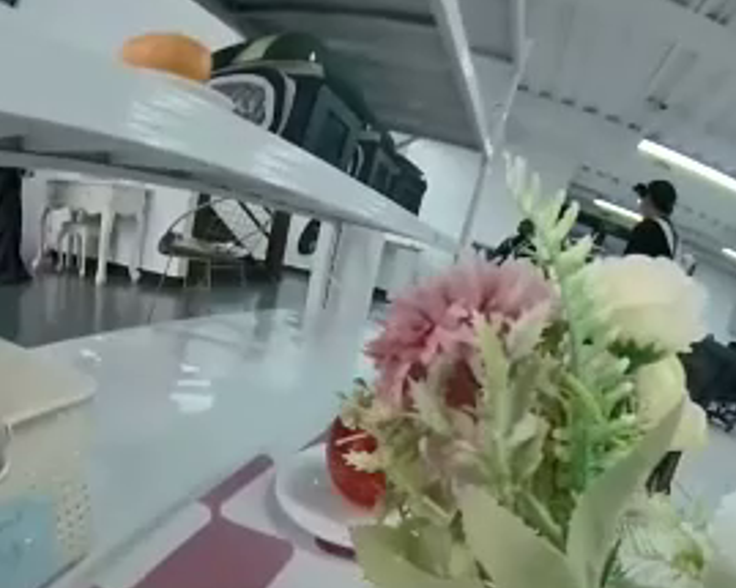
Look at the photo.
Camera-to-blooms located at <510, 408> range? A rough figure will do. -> 0.10 m
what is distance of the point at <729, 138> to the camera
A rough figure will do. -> 2.85 m
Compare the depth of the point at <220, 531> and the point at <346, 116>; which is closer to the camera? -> The point at <220, 531>
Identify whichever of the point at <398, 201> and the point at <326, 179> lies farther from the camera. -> The point at <398, 201>
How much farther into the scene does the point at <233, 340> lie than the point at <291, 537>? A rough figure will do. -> 0.92 m
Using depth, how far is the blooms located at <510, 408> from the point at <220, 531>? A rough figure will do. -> 0.23 m
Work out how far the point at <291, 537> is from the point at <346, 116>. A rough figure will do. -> 0.81 m
